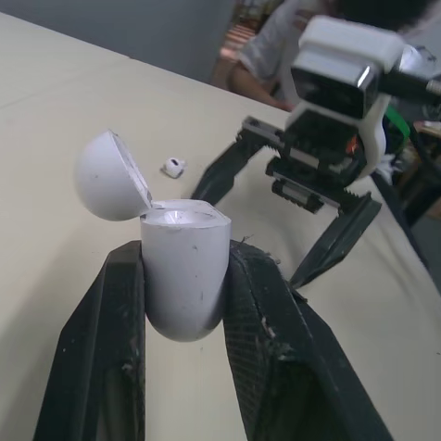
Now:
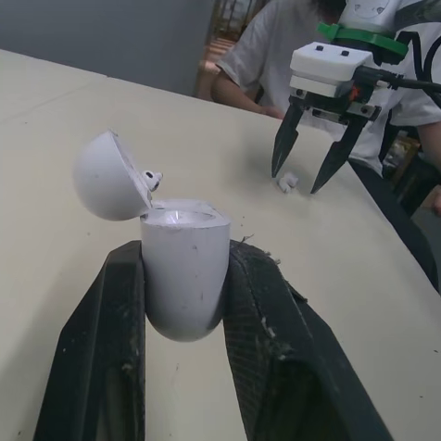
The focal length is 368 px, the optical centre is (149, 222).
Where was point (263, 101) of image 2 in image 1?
[279, 95]
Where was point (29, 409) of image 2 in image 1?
hidden
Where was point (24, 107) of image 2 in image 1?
[44, 84]
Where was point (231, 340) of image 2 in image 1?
on the gripper
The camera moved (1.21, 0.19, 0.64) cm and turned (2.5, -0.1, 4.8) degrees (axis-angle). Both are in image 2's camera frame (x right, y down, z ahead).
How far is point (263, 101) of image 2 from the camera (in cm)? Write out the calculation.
In image 1: (279, 95)
Lens distortion: small
With the camera's turn undone = (279, 95) rotated by (-2.5, 0.1, -4.8) degrees = (268, 102)
Disparity in x = 268 - 263 = 5 px, too small to triangulate
Depth by eye ≈ 96.2 cm
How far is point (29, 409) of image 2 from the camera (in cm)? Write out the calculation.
In image 1: hidden, so can't triangulate
Depth by eye ≈ 14.7 cm
